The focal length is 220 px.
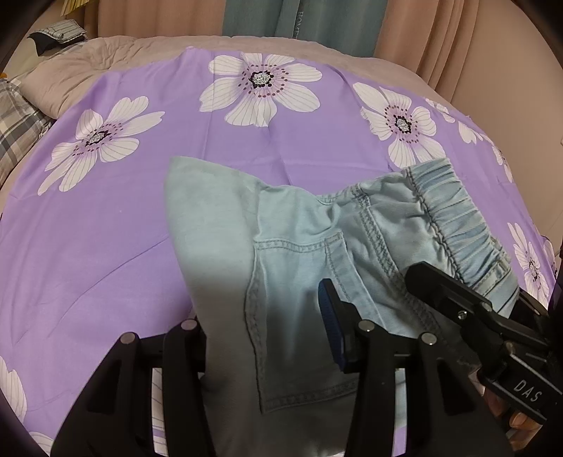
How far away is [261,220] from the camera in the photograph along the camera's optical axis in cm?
13.5

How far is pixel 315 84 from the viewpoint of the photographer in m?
0.32

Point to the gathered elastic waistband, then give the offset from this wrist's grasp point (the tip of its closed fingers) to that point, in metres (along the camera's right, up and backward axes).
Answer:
(457, 225), offset (0.112, 0.037, 0.026)

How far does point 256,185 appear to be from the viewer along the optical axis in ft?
0.47

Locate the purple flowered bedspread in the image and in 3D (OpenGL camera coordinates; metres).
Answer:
(106, 218), at (-0.173, 0.011, -0.157)

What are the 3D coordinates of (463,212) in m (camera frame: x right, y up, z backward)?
(0.118, 0.011, -0.104)

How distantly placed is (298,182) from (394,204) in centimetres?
10.7

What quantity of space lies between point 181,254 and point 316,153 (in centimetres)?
21.6

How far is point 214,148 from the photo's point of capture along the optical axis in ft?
0.78

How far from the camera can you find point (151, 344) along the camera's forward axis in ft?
0.20

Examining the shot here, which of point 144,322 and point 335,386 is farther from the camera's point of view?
point 144,322

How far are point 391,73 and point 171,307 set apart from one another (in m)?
1.02

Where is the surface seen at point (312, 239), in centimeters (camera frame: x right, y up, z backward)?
(1.9, -0.7, -14.4)

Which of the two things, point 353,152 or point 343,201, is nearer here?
point 343,201

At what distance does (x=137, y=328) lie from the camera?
11.1 cm

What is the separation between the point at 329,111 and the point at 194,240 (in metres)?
0.32

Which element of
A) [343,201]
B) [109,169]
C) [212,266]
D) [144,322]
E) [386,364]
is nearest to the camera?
[386,364]

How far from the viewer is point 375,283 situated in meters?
0.13

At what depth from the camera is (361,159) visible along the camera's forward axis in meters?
0.26
